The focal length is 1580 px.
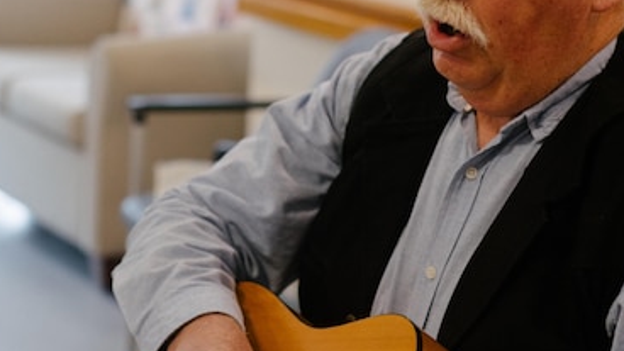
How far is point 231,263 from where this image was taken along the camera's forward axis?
5.82 ft

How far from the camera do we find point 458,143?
1617mm

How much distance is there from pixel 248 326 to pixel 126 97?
259cm

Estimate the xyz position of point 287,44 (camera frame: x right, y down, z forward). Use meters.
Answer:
(-0.06, -0.31, 3.79)

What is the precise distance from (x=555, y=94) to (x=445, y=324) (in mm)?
240

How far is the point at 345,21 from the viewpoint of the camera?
3.49 metres

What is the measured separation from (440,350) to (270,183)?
455 mm

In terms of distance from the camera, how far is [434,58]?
1.52m

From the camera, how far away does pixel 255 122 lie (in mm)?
3980

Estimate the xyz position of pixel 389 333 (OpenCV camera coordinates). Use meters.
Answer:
(0.07, 0.14, 1.43)

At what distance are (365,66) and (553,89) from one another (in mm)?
316

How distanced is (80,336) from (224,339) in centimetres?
242

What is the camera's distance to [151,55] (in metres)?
4.18

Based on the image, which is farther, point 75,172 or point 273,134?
point 75,172

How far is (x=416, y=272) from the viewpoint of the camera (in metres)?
1.60

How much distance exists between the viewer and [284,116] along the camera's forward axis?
5.96 ft

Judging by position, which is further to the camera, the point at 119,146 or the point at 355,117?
the point at 119,146

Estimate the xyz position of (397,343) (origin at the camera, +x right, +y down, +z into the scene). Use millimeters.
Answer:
(76, 149, 1411)

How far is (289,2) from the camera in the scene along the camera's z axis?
12.2ft

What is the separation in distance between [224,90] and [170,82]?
201 millimetres

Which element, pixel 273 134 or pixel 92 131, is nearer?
pixel 273 134
